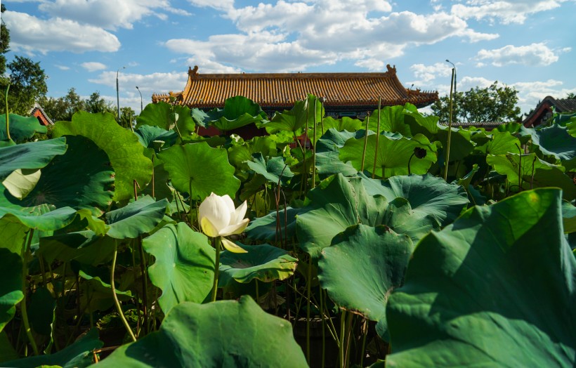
Compute the depth of the large round lotus leaf at (x=373, y=265) in camera coordinates. Answer: 2.21 m.
